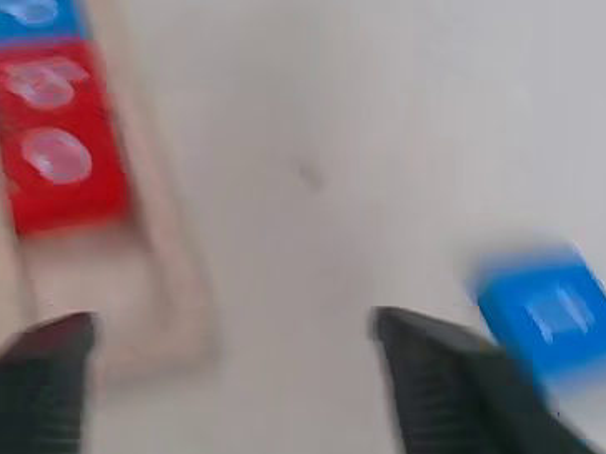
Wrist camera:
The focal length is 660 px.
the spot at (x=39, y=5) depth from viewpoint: 178 mm
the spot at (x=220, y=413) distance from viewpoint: 139 mm
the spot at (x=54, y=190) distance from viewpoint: 149 mm
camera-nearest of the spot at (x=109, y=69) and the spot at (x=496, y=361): The spot at (x=496, y=361)
